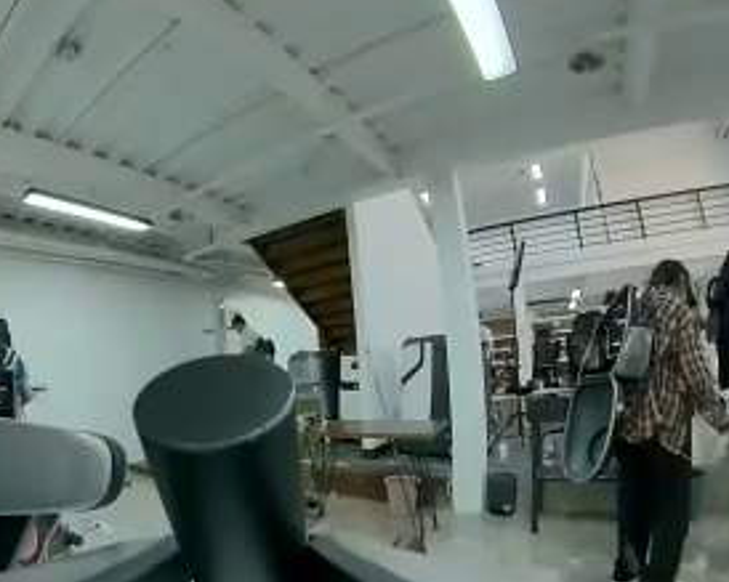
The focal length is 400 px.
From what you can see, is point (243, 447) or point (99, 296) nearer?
point (243, 447)

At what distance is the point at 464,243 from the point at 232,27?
7.255 ft

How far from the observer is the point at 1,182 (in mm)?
2562

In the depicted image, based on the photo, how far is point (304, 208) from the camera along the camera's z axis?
12.860 ft

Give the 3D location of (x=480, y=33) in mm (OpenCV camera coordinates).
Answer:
(585, -1212, 1816)

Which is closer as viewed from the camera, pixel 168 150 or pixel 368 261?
pixel 168 150

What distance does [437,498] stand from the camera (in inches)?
119.92

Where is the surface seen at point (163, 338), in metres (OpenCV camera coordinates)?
(-2.662, 0.609, 4.901)

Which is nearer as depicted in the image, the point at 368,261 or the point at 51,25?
the point at 51,25

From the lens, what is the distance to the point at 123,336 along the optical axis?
437.8cm

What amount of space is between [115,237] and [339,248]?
2734 millimetres

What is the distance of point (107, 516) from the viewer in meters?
2.544

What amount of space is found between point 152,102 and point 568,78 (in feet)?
9.196

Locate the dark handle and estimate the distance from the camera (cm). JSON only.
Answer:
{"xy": [227, 524], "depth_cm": 6.6}

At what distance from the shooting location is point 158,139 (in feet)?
9.028

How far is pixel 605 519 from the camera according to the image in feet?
7.852

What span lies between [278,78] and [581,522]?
3.343 m

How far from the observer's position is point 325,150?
3.381m
